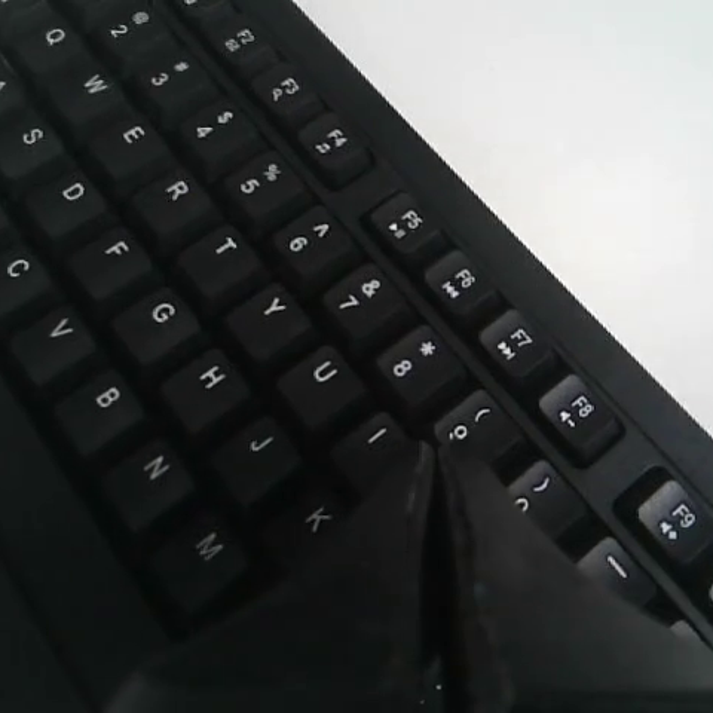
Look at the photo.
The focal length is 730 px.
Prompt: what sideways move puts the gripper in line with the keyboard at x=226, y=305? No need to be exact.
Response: The side offset from the fingertips to the keyboard at x=226, y=305 works out to 2 inches left.

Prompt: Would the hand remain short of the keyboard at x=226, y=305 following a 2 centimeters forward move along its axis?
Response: yes

